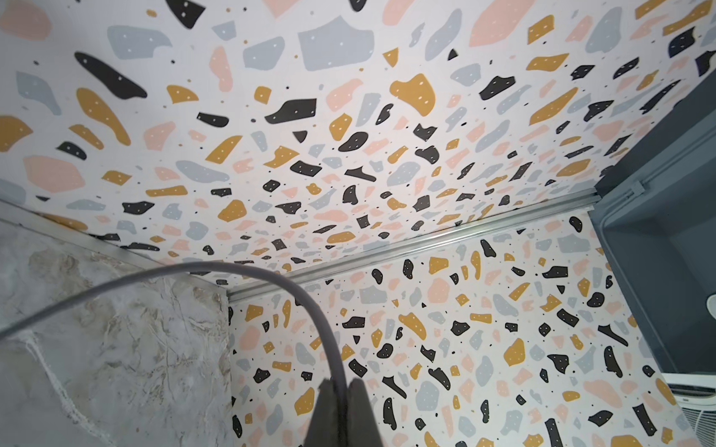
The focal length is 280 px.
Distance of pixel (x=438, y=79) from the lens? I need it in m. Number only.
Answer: 0.339
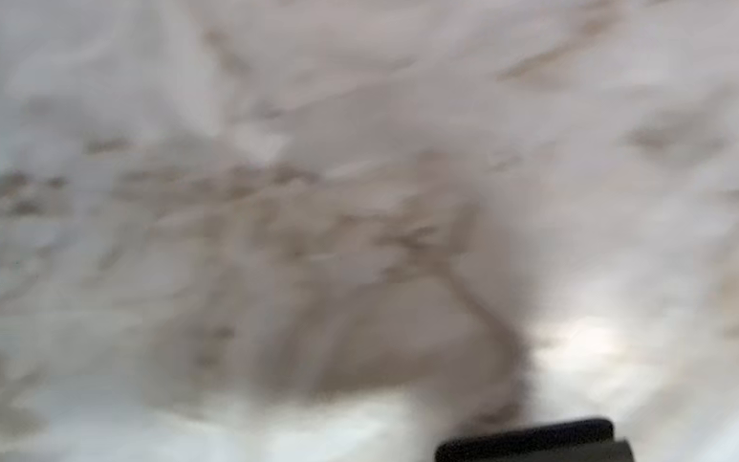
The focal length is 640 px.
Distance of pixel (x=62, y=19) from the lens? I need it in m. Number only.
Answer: 0.093
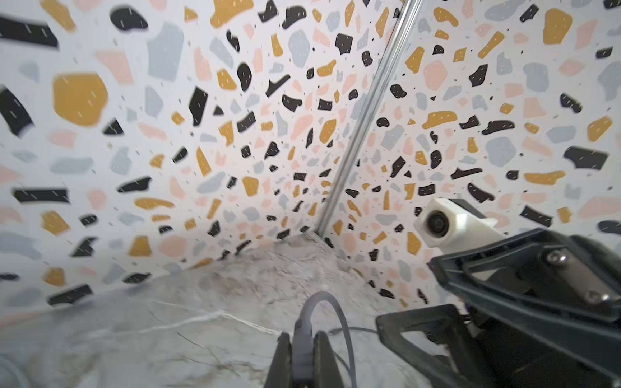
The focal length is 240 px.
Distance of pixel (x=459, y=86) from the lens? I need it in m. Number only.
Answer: 0.609
